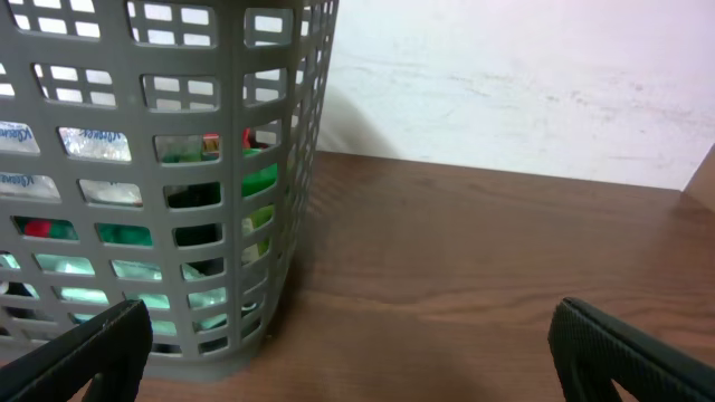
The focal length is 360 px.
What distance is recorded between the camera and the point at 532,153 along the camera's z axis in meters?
0.611

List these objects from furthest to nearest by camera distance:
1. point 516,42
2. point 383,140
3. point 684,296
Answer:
point 383,140
point 516,42
point 684,296

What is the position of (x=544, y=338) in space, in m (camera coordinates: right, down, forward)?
(0.167, 0.123, 0.316)

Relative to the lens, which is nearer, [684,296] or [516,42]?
[684,296]

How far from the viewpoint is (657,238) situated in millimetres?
481

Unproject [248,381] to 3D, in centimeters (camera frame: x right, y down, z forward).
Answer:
(-7.6, 13.0, 25.8)

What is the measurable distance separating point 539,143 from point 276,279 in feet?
1.730

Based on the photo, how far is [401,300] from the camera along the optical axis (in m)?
0.340

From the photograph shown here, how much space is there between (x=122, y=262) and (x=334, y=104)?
45.6 centimetres

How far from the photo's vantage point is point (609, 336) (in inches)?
2.84

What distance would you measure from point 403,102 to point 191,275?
1.538ft

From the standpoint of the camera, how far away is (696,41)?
0.515m

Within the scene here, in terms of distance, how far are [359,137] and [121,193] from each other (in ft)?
1.581

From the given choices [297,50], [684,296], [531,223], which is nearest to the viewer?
[297,50]

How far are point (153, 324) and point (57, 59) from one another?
147 millimetres

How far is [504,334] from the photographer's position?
0.317 metres

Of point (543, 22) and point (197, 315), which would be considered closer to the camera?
point (197, 315)

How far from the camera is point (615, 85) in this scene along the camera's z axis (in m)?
0.548

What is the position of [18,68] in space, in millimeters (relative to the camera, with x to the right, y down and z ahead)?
(-111, -43, 119)

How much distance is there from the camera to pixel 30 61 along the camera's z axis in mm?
118

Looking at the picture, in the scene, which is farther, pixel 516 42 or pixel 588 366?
pixel 516 42

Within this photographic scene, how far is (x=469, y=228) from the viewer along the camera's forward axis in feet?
1.509

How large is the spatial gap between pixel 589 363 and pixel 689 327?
1.276ft
